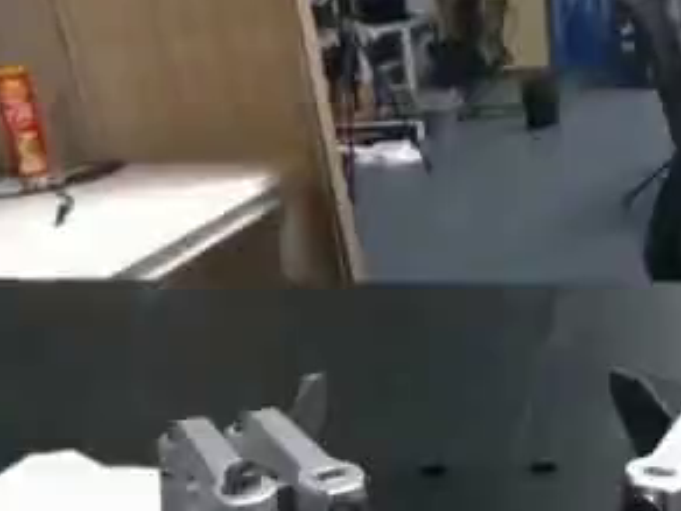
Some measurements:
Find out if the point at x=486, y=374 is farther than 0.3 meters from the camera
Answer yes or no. Yes
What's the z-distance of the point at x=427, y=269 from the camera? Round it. 3.1 meters
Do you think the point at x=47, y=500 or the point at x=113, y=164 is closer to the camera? The point at x=47, y=500
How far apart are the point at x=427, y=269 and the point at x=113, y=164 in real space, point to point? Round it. 1.7 meters
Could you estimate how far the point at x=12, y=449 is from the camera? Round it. 0.5 meters
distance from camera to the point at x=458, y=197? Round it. 4.0 meters
